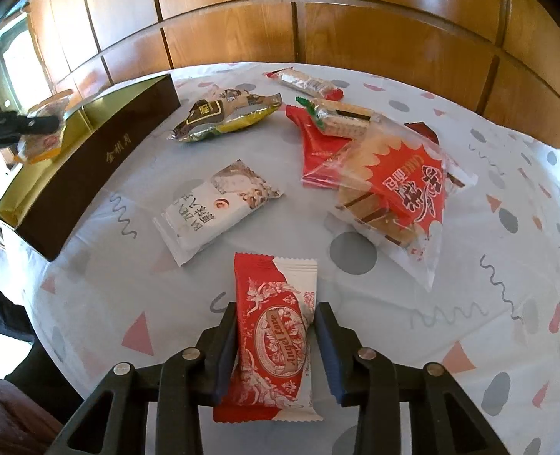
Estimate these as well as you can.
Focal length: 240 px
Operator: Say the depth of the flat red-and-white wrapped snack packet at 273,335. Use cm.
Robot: 9.7
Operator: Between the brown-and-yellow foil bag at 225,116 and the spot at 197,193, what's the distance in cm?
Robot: 10.1
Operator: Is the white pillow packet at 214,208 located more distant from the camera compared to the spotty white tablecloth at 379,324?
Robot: yep
